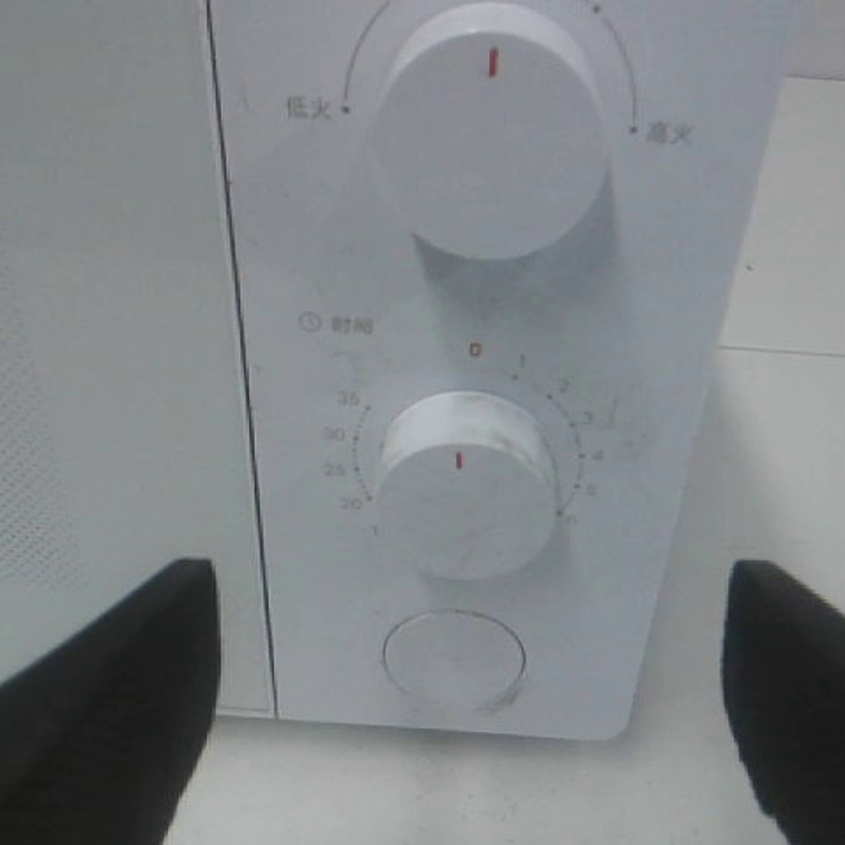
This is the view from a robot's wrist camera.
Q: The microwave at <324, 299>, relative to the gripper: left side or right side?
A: Left, as far as I can tell.
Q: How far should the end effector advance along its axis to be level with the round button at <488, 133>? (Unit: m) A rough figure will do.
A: Approx. 0.04 metres.
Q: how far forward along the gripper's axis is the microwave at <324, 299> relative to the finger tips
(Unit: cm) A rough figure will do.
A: Approx. 6 centimetres.
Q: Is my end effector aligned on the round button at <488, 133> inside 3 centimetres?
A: No
